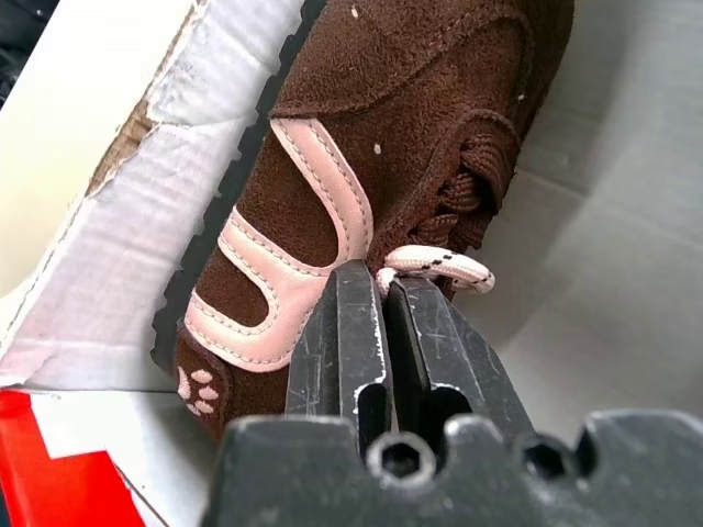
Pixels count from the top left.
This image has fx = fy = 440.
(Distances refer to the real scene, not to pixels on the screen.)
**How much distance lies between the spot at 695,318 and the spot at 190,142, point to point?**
12.9 cm.

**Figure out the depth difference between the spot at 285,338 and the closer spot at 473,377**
4.4 cm.

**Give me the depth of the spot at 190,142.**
11.2 cm.

